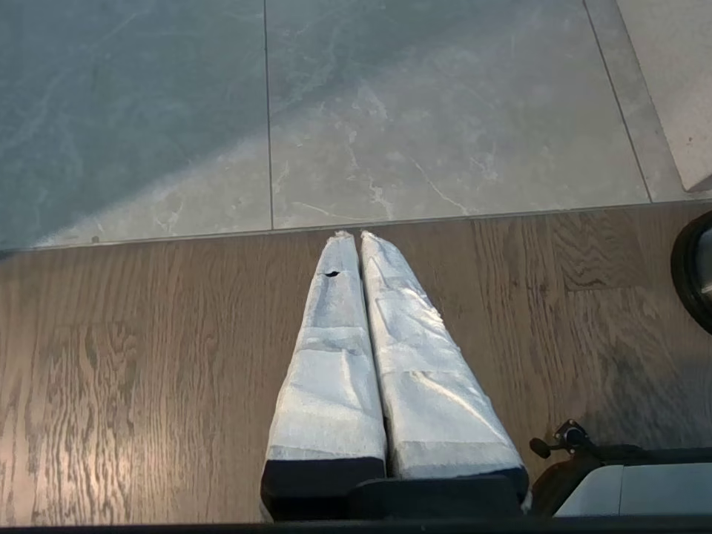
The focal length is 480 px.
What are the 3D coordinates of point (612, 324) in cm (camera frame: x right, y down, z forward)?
(37.5, 8.6, 74.3)

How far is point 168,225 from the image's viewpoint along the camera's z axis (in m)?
0.754

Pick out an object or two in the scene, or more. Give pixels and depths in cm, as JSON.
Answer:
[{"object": "wooden floor", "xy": [63, 371], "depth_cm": 66.4}]

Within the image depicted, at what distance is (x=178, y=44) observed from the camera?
2.904 feet

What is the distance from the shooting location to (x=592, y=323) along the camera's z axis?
2.431 ft

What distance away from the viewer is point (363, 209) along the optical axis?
2.574 ft

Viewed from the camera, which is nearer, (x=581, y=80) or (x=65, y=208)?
(x=65, y=208)

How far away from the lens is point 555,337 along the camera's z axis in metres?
0.732

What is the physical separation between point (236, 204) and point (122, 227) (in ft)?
0.619

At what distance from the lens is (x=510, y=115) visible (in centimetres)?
86.3

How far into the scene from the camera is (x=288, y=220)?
30.32 inches

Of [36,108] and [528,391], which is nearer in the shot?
[528,391]

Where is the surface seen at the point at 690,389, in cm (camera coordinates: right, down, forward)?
(46.8, 17.4, 71.6)

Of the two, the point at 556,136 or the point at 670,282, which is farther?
the point at 556,136

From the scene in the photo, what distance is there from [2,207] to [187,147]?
0.319 meters

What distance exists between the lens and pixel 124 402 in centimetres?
65.7

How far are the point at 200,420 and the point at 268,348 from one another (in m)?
0.137

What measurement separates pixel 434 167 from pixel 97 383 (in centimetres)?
62.3
